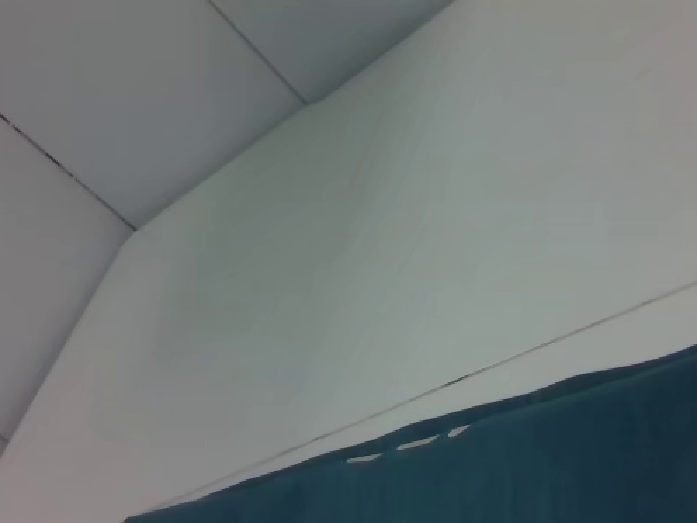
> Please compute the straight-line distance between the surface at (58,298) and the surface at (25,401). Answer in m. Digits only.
0.151
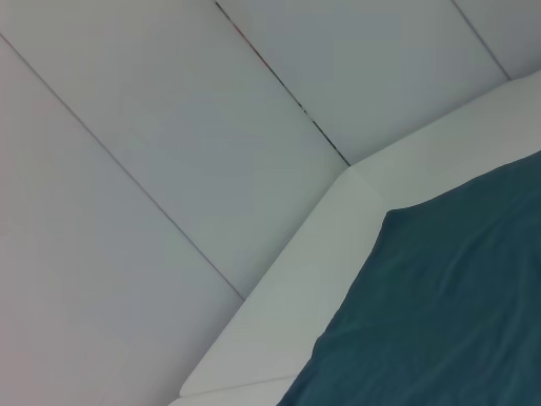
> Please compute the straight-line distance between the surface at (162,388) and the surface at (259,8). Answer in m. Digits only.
0.675
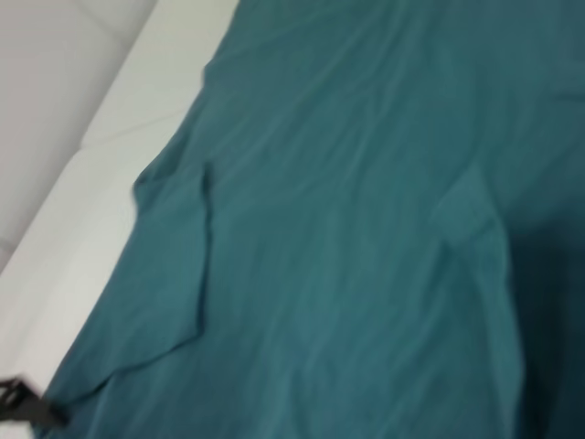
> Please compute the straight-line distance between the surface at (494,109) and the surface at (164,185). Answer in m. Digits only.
0.329
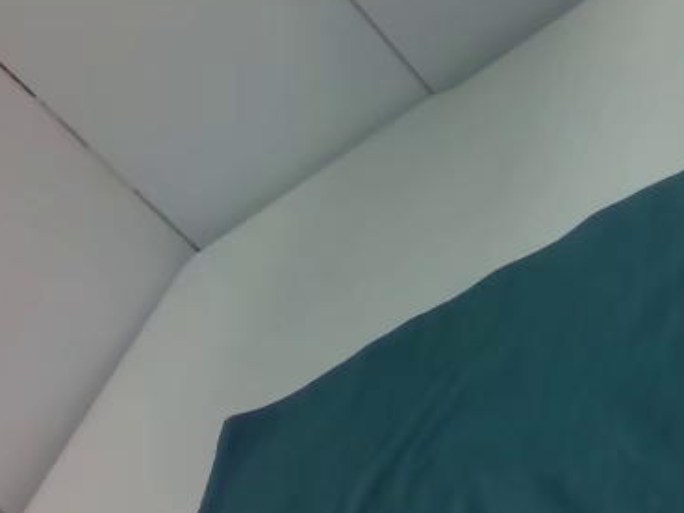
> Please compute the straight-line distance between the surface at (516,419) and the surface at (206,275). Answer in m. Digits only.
0.701
